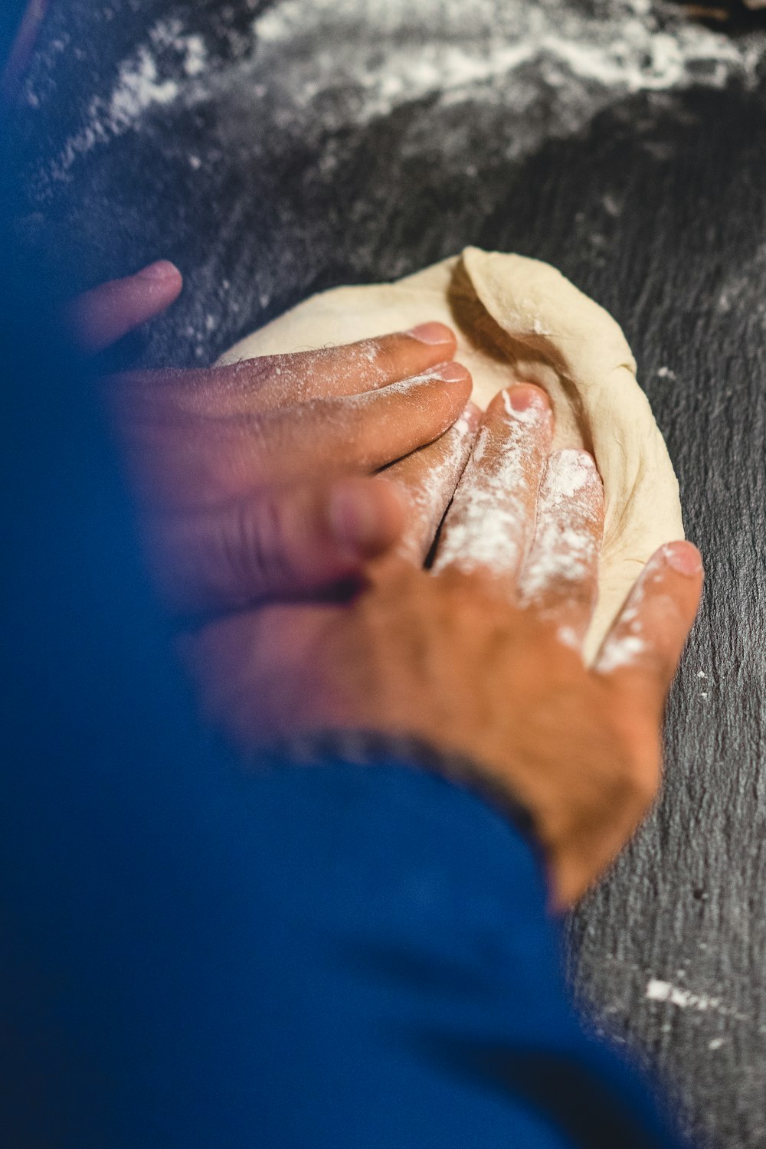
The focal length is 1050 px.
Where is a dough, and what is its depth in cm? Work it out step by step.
Location: (531, 351)
Edge pixels: (335, 289), (680, 505)
Span in pixels = √((680 − 335)² + (505 − 289)²) = 407 px
Physical span ≈ 17.0 cm
Depth = focal length × physical span ÷ span in pixels = 1050 × 17.0 ÷ 407 = 43.9 cm
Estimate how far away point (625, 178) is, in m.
0.55
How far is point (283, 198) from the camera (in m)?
0.55
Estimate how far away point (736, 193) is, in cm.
54.0
